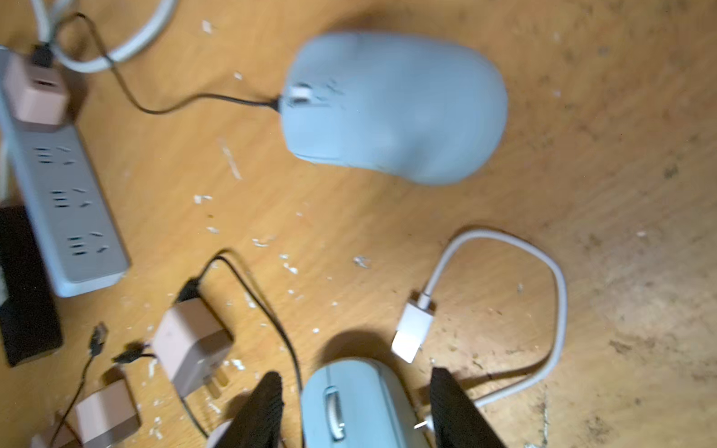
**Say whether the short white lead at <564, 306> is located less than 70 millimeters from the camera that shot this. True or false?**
False.

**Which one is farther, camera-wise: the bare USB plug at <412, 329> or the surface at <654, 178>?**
Farther: the bare USB plug at <412, 329>

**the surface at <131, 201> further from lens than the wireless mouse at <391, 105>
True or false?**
True.

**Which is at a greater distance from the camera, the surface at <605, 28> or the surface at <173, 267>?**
That would be the surface at <173, 267>.

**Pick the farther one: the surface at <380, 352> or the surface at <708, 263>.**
The surface at <380, 352>, by depth.

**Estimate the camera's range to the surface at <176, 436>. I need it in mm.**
About 249 millimeters from the camera.

